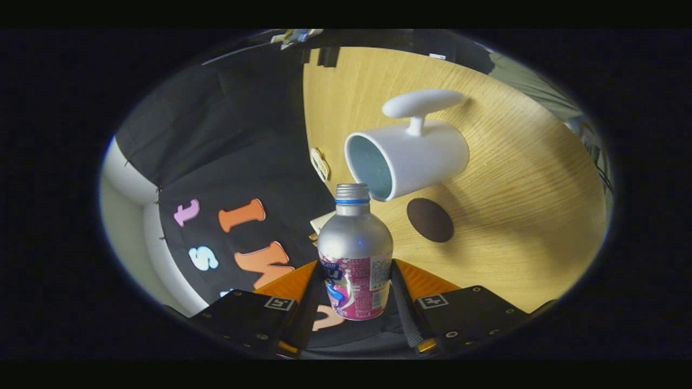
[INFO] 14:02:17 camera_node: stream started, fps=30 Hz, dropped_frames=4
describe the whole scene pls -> It's a wide fisheye view with black around the edges, looking down at a light wood surface on the right and a black surface on the left. A silver bottle with a pink label sits between the gripper jaws, and a white mug with a rounded handle is just beyond it. Colourful letters are scattered over the black area, and a dark round patch is on the wood.
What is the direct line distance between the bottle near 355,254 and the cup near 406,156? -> 77 millimetres.
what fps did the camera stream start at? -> 30 Hz
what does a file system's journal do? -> It records pending changes so the file system can recover cleanly after a crash.
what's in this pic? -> A gripper's jaws around a silver bottle with a pink label, next to a white mug and some colourful letters on a wood and black surface.
